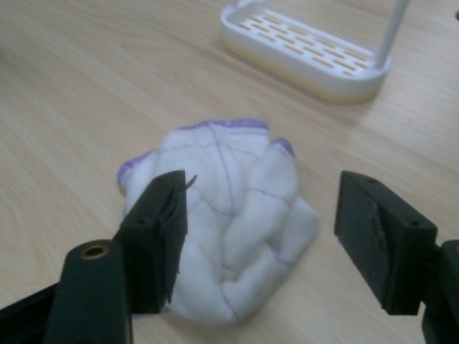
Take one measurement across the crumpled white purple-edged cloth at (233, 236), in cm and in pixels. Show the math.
Actual size ≈ 11.6 cm
Endpoints: (183, 127), (263, 302)
Apparent size = √((263 - 183)² + (302 - 127)²) = 192 px
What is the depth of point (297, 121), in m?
0.25
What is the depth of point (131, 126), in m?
0.25
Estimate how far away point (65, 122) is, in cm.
25.7
